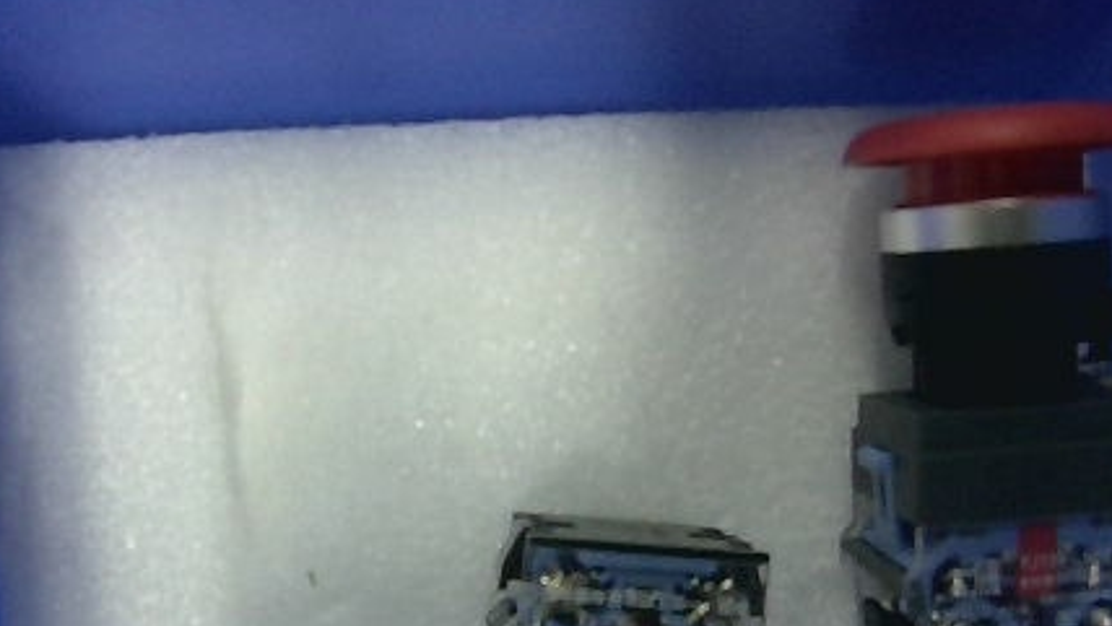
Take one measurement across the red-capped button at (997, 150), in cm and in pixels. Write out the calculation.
Real size: about 1.2 cm
Edges: (994, 107), (1001, 195)
Size in the image = sqrt((1001 - 994)^2 + (195 - 107)^2) = 88 px
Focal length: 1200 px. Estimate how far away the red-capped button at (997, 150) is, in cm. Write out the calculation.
Depth = focal length * real size / size in the image = 1200 * 1.2 / 88 = 16.4 cm
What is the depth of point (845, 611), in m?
0.19
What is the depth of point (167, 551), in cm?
18.2
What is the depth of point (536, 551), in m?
0.17
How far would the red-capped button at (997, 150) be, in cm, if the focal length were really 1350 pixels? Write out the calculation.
Depth = focal length * real size / size in the image = 1350 * 1.2 / 88 = 18.4 cm
